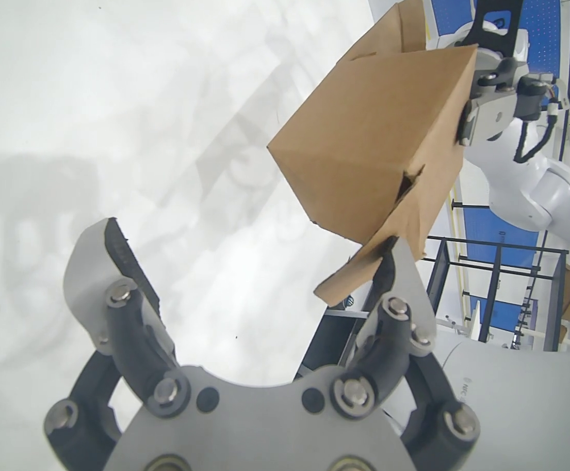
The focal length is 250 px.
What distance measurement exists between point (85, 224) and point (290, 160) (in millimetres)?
149

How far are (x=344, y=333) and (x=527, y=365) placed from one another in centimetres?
45.1

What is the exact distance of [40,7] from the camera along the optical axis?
12.0 cm

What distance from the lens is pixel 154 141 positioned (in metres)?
0.189

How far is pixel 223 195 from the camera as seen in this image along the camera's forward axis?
248mm

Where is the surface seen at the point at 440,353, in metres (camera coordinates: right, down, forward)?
(0.270, 0.205, 0.445)

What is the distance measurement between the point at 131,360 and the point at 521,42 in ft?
1.144

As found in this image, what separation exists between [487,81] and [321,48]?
0.274 meters

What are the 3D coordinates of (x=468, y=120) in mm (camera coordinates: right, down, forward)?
(88, -55, 119)

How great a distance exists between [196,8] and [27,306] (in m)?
0.270

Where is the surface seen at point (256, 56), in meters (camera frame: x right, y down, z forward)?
(-0.031, -0.195, 0.255)

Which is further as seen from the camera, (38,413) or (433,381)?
(38,413)

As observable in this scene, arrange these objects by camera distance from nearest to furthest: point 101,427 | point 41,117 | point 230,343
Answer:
point 101,427 → point 41,117 → point 230,343

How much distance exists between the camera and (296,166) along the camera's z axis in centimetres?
13.7

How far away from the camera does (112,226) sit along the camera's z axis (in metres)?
0.095

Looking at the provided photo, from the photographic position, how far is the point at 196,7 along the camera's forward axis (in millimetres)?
197

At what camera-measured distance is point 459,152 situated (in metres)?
0.143

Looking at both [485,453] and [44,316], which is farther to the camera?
[485,453]

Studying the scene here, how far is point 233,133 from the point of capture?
247 mm

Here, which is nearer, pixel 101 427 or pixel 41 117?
pixel 101 427

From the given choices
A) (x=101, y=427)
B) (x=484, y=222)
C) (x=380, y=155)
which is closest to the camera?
(x=101, y=427)

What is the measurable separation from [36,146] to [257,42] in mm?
233

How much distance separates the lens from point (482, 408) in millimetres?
357
